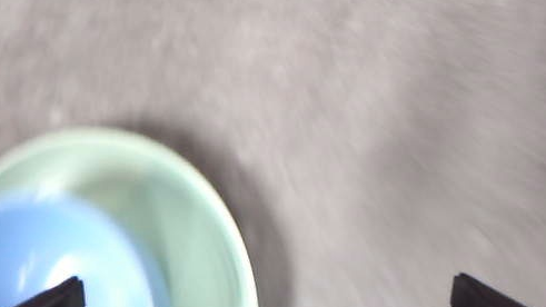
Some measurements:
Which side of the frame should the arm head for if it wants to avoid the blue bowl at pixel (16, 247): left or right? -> Right
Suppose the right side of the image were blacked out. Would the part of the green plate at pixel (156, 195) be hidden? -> No
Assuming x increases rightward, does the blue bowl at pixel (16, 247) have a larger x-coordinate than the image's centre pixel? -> No
